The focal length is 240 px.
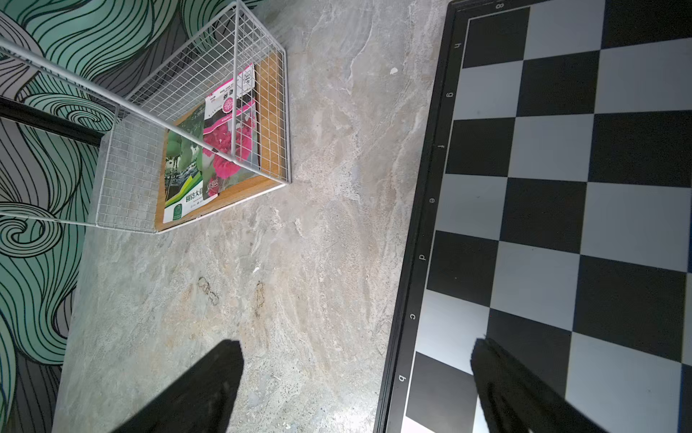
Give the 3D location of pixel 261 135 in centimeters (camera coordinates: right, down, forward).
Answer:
(-12.2, -9.9, 32.7)

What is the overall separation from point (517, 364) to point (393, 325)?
4.28 inches

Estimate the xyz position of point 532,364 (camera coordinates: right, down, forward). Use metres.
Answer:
(0.104, 0.081, 0.140)

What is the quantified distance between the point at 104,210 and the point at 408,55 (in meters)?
0.747

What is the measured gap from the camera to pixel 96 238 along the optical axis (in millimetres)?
578

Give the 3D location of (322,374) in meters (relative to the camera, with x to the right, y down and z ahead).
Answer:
(-0.028, 0.146, 0.237)

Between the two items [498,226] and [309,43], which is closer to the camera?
[498,226]

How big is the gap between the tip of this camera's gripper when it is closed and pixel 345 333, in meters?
0.150

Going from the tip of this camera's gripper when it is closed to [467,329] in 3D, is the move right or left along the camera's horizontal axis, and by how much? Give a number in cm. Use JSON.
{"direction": "right", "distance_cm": 7.4}

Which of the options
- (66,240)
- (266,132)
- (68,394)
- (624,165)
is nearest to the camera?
(624,165)

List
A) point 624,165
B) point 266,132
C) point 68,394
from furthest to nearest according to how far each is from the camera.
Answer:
point 68,394 > point 266,132 > point 624,165

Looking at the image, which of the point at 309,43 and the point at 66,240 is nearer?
the point at 309,43

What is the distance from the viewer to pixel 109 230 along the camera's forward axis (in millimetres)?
552

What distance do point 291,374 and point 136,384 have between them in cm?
31.9

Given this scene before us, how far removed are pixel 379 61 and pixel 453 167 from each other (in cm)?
16.4

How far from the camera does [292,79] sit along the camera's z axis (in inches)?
13.36

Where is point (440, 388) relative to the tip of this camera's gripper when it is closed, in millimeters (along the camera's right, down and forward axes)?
(57, 55, 63)

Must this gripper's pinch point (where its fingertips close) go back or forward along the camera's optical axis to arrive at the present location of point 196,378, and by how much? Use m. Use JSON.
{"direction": "back", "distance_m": 0.022}

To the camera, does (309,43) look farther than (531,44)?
Yes

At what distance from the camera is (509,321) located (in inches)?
5.84

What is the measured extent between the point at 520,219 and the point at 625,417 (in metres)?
0.102

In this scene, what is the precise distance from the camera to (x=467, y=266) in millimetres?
165

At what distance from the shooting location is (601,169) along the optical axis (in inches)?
5.58

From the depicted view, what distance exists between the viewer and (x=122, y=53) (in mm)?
502

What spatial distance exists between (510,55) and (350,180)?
16.4cm

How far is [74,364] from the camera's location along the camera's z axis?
1.645 ft

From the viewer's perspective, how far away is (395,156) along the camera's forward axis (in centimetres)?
24.7
